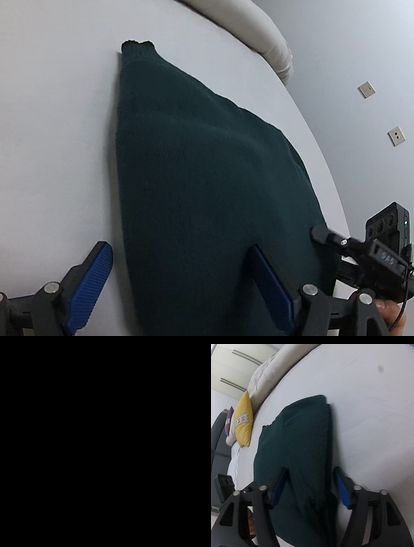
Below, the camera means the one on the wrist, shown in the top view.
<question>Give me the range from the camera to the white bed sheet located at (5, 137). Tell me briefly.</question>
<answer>8.4 centimeters or so.</answer>
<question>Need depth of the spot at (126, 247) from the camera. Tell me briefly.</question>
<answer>9.8 centimeters or so.</answer>
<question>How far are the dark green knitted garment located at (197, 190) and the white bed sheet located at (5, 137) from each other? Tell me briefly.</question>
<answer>About 12.3 centimeters.</answer>
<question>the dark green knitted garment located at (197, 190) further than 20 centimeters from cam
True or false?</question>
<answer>False</answer>
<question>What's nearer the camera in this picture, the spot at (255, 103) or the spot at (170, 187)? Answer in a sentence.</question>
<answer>It looks like the spot at (170, 187) is nearer.</answer>
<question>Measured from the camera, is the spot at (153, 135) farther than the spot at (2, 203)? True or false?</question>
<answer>True</answer>
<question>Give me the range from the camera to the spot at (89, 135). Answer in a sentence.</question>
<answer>The depth is 12.7 centimeters.</answer>
